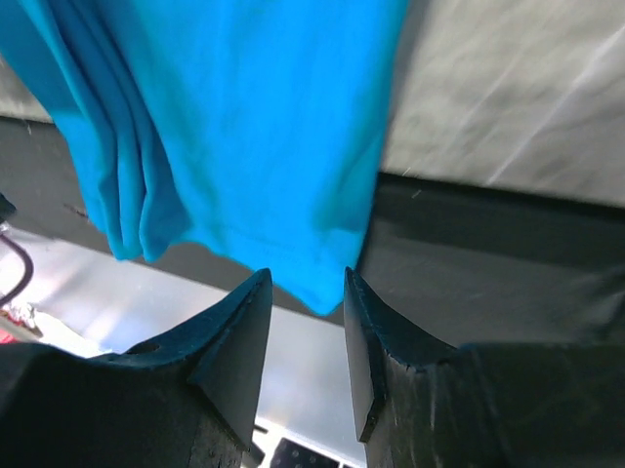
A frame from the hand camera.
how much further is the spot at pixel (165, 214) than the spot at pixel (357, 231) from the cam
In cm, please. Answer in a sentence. The front-to-back separation from the spot at pixel (357, 231) back to the spot at pixel (165, 214) is 3.4 cm.
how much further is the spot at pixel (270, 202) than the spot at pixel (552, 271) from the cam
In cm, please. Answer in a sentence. The front-to-back separation from the spot at pixel (552, 271) back to the spot at pixel (270, 202) is 2.9 cm.
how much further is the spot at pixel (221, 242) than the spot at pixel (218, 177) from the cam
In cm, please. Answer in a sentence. The front-to-back separation from the spot at pixel (218, 177) back to the spot at pixel (221, 242) is 2.8 cm.
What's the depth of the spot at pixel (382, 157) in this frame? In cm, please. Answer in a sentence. From where the picture was taken, the spot at pixel (382, 157) is about 13.6 cm away.
